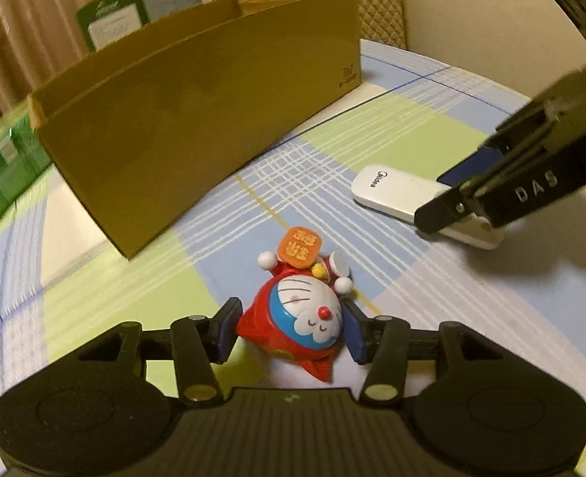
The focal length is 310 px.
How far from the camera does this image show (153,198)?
215mm

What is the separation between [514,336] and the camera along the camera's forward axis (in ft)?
0.46

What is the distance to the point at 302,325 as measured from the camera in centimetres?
12.3

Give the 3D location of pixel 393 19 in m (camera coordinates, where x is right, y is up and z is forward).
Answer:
(0.307, 0.656, 0.724)

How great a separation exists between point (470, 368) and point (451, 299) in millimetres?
113

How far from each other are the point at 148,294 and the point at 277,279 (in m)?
0.12

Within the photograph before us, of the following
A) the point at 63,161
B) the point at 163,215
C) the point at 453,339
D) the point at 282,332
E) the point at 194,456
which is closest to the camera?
the point at 194,456

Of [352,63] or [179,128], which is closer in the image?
[179,128]

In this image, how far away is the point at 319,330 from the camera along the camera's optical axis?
0.409ft

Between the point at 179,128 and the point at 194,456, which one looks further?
the point at 179,128

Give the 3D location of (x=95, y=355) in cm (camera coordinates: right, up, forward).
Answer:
(-5.8, -3.5, 7.3)

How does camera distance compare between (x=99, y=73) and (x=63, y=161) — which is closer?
(x=63, y=161)

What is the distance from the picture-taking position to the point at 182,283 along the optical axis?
0.20 meters

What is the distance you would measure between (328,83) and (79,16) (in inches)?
16.17

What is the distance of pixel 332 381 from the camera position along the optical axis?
14.8 centimetres

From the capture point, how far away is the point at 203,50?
7.12 inches

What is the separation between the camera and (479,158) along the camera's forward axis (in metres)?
0.18

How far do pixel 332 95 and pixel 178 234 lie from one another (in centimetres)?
22.5

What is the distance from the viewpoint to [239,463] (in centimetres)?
4.2

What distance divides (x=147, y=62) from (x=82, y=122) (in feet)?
0.18

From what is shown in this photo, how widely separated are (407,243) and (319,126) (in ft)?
0.54

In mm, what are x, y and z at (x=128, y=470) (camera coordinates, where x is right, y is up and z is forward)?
(-28, -40, 36)

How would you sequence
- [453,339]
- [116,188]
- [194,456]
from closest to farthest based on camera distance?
1. [194,456]
2. [453,339]
3. [116,188]
